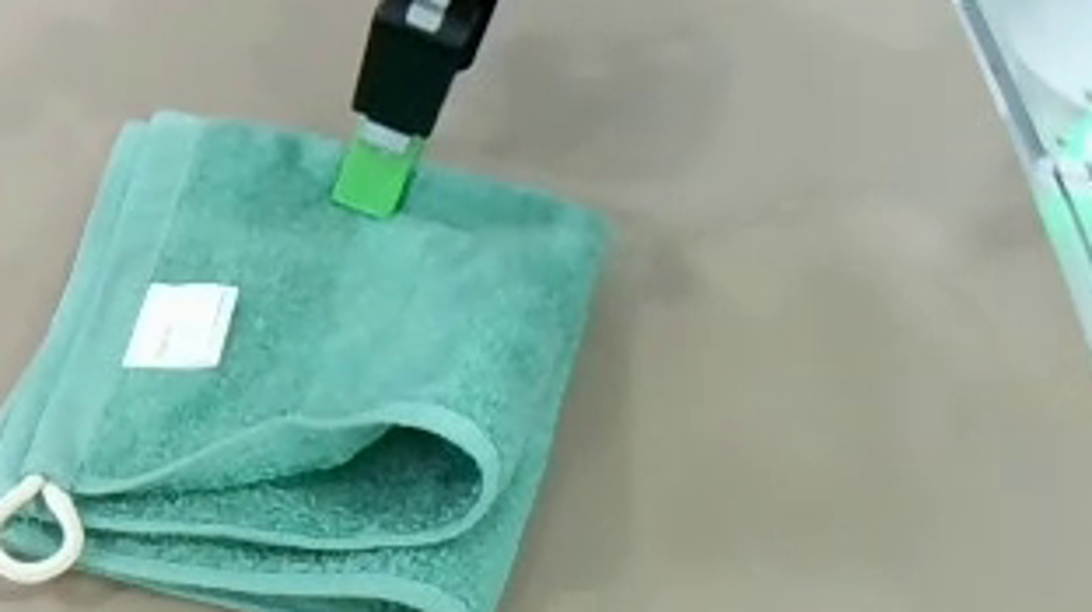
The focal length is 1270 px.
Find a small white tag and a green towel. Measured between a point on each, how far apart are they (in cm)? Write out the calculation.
Small white tag: at (180, 330), depth ≈ 39.1 cm
Green towel: at (337, 484), depth ≈ 37.1 cm
Difference across the image ≈ 7.0 cm
Depth difference = 39.1 − 37.1 = 2.0 cm
Straight-line distance = √(difference across the image² + depth difference²) = √(7.0² + 2.0²) = 7.3 cm
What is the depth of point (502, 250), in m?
0.422
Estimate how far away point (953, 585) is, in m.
0.383
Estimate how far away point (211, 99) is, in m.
0.491
